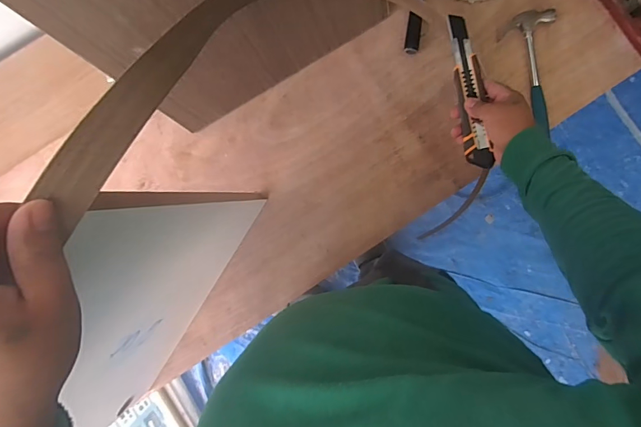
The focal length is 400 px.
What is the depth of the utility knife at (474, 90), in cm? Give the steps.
Edge pixels: (462, 17), (480, 168)
Physical size across the view ~ 22.0 cm
Size in pixels = sqrt((480 - 462)**2 + (168 - 17)**2) = 152 px
Distance from the camera = focal length * physical size / size in pixels = 400 * 22.0 / 152 = 57.9 cm
